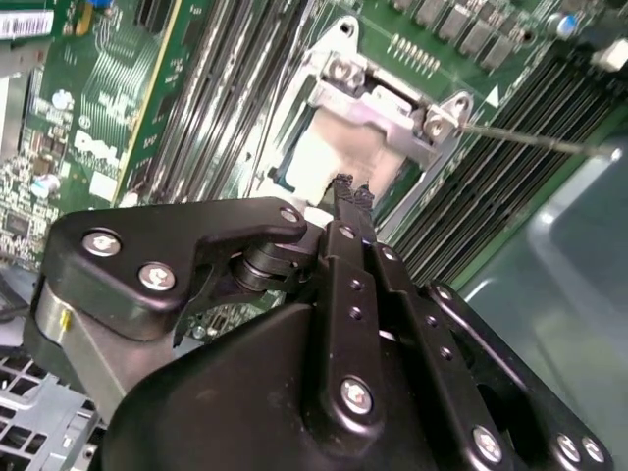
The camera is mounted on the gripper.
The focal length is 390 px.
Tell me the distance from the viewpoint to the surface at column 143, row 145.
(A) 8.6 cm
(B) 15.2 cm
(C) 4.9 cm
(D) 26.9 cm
(B)
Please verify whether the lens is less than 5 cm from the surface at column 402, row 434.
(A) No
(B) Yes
(A)
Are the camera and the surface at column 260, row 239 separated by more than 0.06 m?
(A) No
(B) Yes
(B)
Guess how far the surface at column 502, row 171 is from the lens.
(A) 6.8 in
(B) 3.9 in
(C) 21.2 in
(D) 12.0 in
(A)
